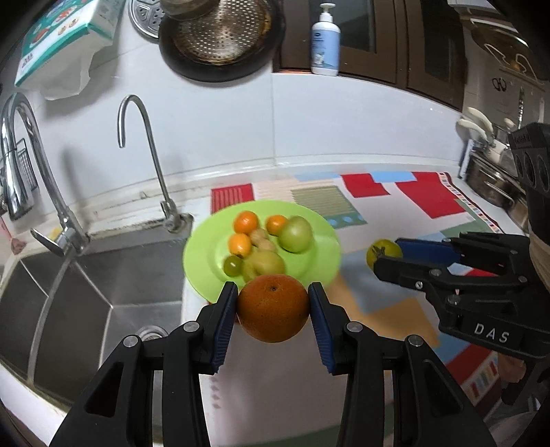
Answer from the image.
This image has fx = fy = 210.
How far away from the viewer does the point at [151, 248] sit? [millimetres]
It's 360 millimetres away.
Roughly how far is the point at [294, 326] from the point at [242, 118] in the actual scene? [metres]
It's about 0.392 metres.
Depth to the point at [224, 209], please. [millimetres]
The depth is 362 millimetres.
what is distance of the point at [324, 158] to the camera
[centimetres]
Estimated at 46.1 centimetres.
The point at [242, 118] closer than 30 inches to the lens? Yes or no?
yes
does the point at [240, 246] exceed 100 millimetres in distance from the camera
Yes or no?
yes
